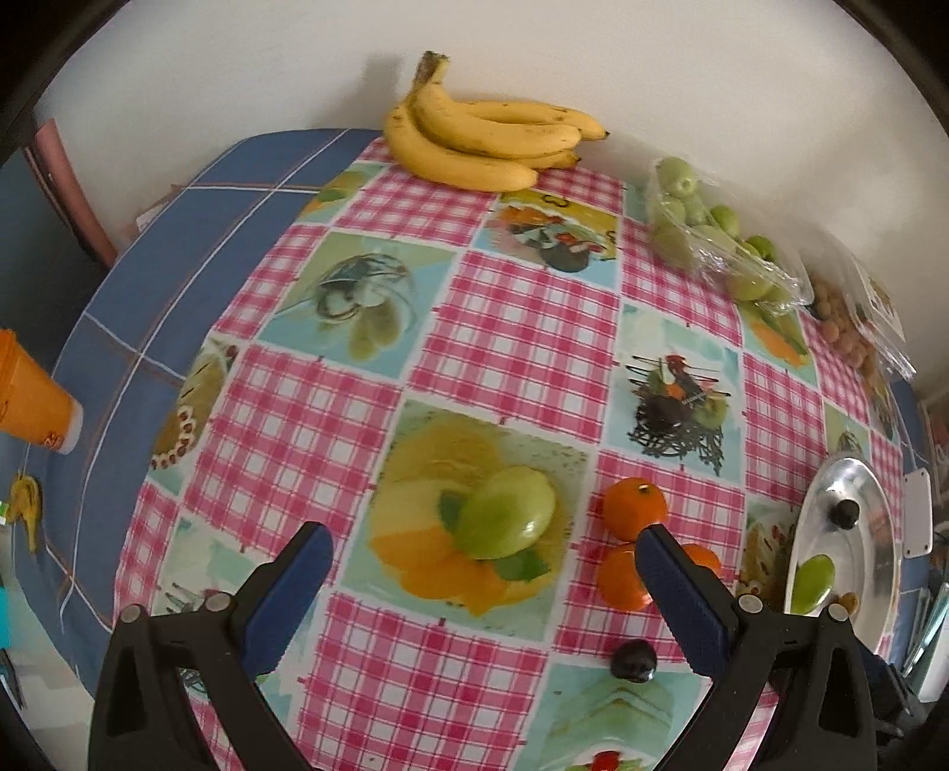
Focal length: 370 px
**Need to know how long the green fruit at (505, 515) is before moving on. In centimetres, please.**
5.3 cm

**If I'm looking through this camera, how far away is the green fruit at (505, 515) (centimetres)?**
16.0 cm

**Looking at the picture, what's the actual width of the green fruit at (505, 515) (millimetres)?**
37 mm

